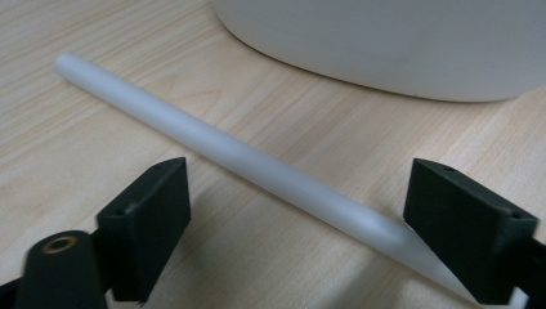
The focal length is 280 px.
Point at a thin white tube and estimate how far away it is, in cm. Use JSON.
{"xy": [388, 236], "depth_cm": 9.4}
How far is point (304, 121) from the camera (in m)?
0.122
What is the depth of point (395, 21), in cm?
9.9
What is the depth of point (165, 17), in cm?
15.0
